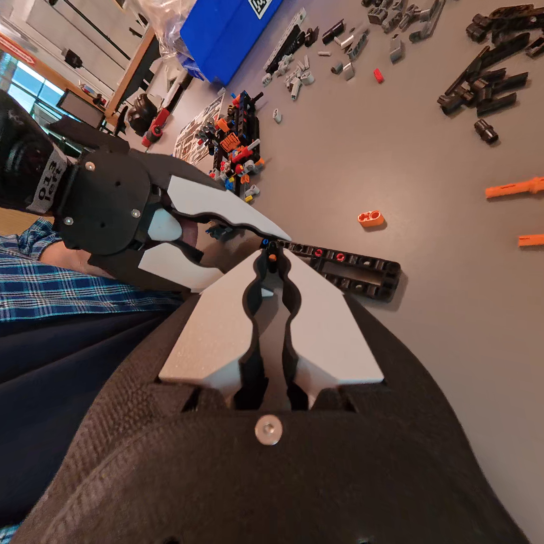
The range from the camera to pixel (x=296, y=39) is 0.324 m.
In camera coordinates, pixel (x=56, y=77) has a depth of 3.412 m.
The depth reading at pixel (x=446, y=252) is 0.125 m.
